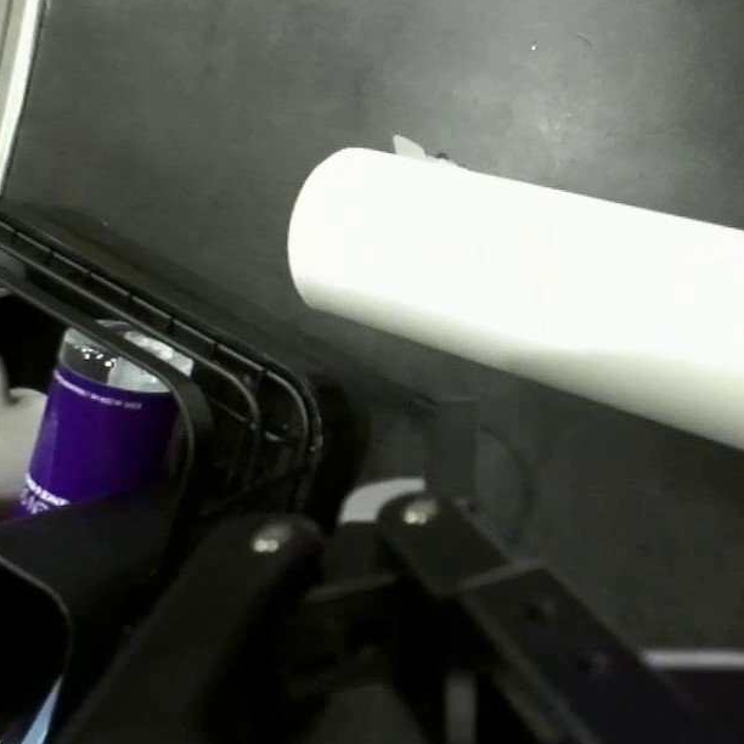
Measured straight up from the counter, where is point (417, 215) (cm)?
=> ~6.8 cm
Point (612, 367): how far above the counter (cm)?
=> ~6.9 cm
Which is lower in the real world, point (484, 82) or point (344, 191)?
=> point (484, 82)
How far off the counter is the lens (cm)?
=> ~32.2 cm
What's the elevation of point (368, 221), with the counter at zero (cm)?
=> ~7.0 cm
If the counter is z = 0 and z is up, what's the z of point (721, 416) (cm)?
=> ~6.6 cm
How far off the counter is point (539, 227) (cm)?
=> ~6.7 cm
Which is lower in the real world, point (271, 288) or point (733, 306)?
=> point (271, 288)
